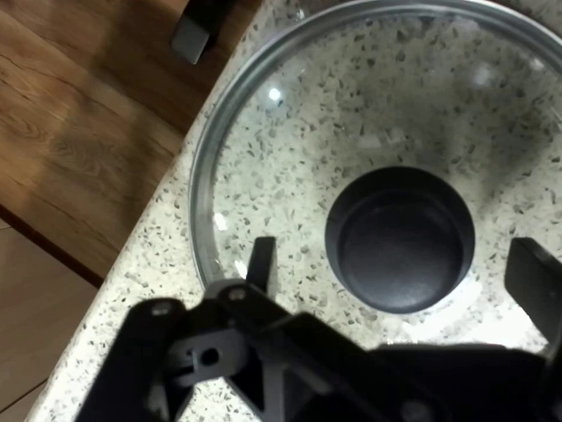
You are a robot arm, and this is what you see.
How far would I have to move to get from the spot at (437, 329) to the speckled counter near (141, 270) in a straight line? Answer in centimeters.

about 15.3 cm

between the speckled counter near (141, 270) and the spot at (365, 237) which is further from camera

the speckled counter near (141, 270)

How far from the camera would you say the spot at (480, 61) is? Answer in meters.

about 0.174 m

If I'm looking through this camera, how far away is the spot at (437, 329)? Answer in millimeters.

about 198 mm

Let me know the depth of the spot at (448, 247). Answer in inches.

about 5.4 in

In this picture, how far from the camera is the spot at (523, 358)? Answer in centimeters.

about 9.0 cm

